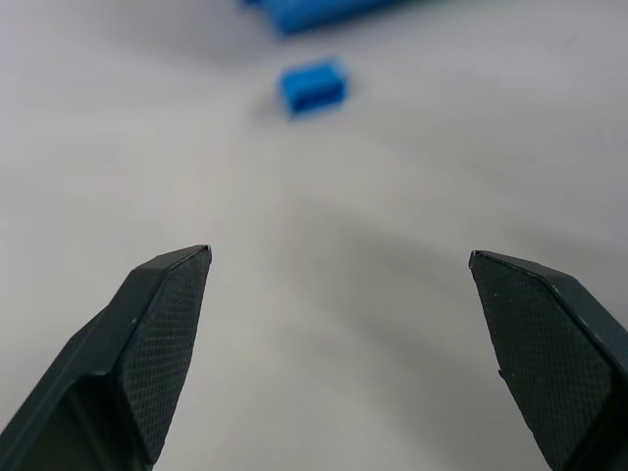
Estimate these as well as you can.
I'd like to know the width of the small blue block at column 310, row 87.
3.5 cm
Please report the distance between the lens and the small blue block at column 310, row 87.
20.5 cm
